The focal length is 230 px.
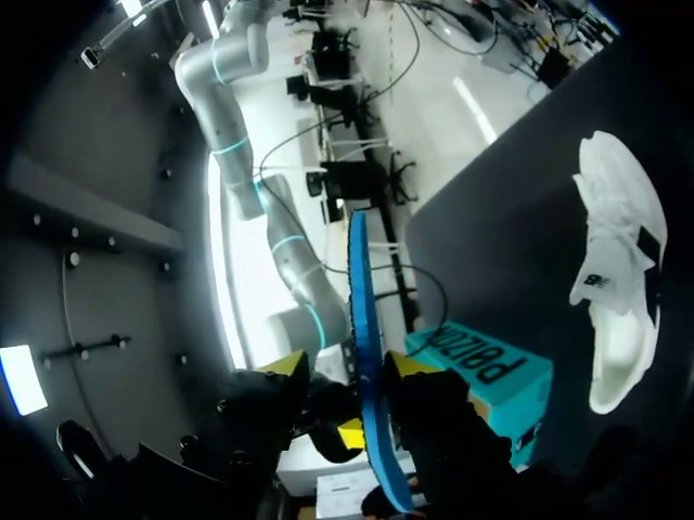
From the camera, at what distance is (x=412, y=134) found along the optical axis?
1.935m

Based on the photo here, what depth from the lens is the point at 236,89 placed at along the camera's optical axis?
10.181 ft

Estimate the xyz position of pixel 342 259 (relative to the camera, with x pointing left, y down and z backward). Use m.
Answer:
(0.090, -0.093, -3.053)

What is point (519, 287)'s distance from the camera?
0.337m

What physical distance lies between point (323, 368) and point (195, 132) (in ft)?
13.758

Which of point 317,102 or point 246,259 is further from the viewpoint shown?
point 246,259

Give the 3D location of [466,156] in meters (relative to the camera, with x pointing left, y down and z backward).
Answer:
(-0.825, -0.771, -1.318)

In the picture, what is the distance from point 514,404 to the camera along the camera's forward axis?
0.232 metres

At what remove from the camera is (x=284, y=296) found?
3.025 metres

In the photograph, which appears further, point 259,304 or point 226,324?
point 259,304

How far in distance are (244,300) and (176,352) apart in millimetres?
1288

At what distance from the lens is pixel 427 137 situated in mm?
1709

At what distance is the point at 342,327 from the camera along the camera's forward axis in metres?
0.419

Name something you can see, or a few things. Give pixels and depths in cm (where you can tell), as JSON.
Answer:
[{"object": "insole", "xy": [362, 324]}, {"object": "shoebox", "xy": [489, 374], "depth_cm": 30.8}, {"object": "shoe", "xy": [618, 293]}]

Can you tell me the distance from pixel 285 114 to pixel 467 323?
4141 millimetres

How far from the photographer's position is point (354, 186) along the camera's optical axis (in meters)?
2.137

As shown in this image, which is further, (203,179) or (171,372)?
(203,179)

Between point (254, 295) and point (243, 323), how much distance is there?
0.456 m
